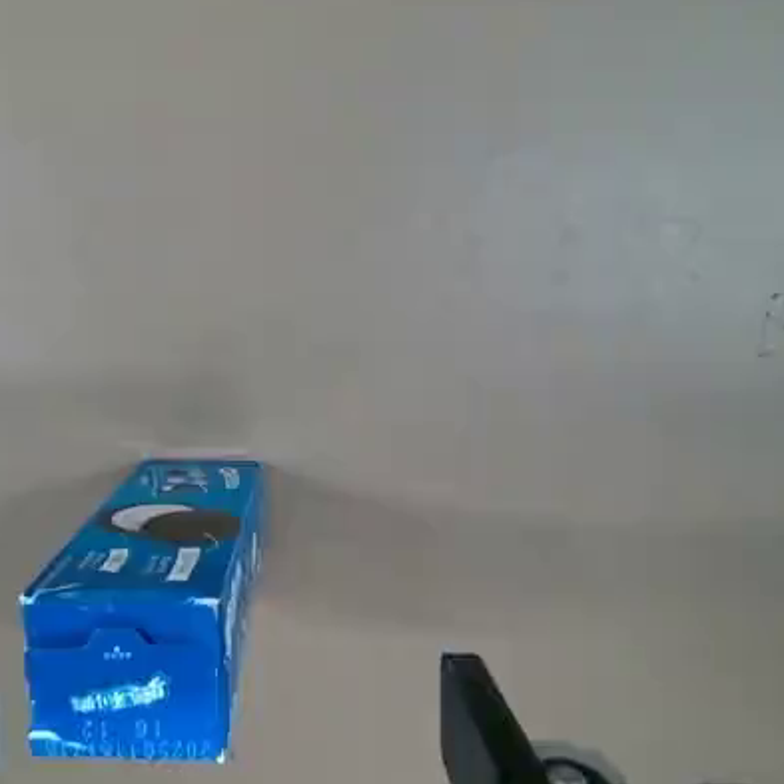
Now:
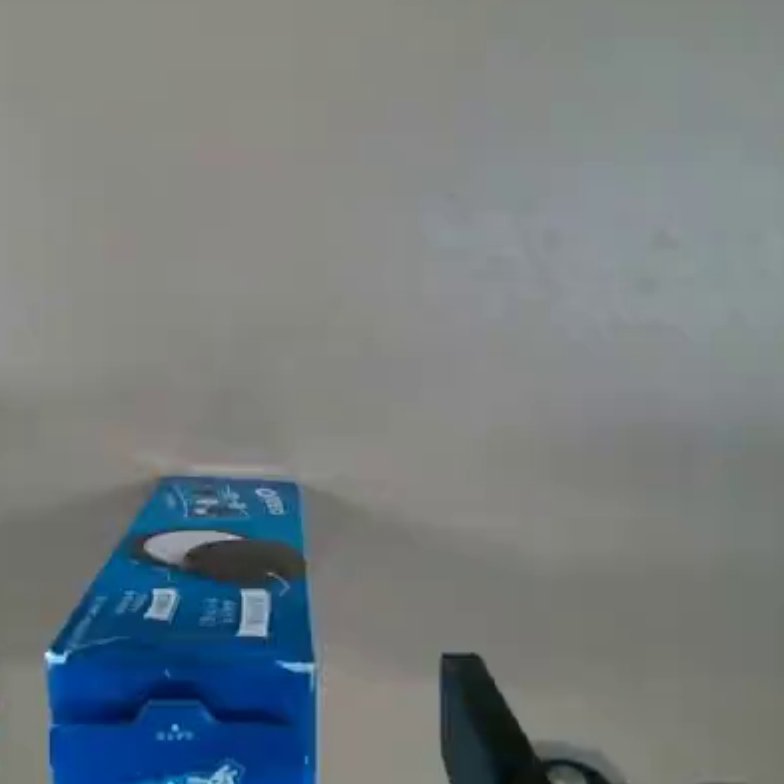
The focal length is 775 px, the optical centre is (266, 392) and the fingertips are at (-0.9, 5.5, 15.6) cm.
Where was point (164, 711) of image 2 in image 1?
[108, 636]
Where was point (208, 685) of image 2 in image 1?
[141, 617]
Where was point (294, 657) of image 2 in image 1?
[204, 594]
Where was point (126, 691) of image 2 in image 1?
[80, 623]
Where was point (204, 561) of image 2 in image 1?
[158, 528]
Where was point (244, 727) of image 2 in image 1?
[169, 647]
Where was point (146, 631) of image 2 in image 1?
[98, 579]
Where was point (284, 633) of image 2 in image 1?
[202, 577]
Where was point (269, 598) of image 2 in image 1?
[200, 552]
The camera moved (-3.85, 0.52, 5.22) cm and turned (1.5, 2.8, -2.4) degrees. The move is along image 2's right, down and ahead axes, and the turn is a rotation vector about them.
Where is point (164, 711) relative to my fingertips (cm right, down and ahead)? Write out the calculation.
Same point in image 1: (108, 636)
Lens distortion: small
Corrected for the turn = (108, 636) rotated by (-1.5, -2.8, 2.4) degrees = (56, 654)
Disparity in x = 56 - 164 = -108 px
Pixels from centre = 56 - 266 = -210 px
Depth = (focal length · move right - pixels from centre · move ahead) / disparity = (775 · (-3.85) - (-210) · 5.22) / (-108) = (-2983.75 - (-1096.2)) / (-108) = -1887.55 / (-108) = 17.5 cm
Right of the camera = (x - centre x) · depth / focal length = (164 - 266) · 17.5 / 775 = -2.3 cm
Down from the camera = (y - centre y) · depth / focal length = (711 - 392) · 17.5 / 775 = 7.2 cm
From the fingertips = (right, down, depth) - fingertips = (-2.3, 7.2, 17.5) - (-0.9, 5.5, 15.6) = (-1.4, 1.7, 1.9) cm
Between the fingers? no
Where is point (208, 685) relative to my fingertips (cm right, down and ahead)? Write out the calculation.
Same point in image 1: (141, 617)
Lens distortion: small
Corrected for the turn = (141, 617) rotated by (-1.5, -2.8, 2.4) degrees = (91, 635)
Disparity in x = 91 - 208 = -117 px
Pixels from centre = 91 - 266 = -175 px
Depth = (focal length · move right - pixels from centre · move ahead) / disparity = (775 · (-3.85) - (-175) · 5.22) / (-117) = (-2983.75 - (-913.5)) / (-117) = -2070.25 / (-117) = 17.7 cm
Right of the camera = (x - centre x) · depth / focal length = (208 - 266) · 17.7 / 775 = -1.3 cm
Down from the camera = (y - centre y) · depth / focal length = (685 - 392) · 17.7 / 775 = 6.7 cm
From the fingertips = (right, down, depth) - fingertips = (-1.3, 6.7, 17.7) - (-0.9, 5.5, 15.6) = (-0.4, 1.2, 2.1) cm
Between the fingers? no
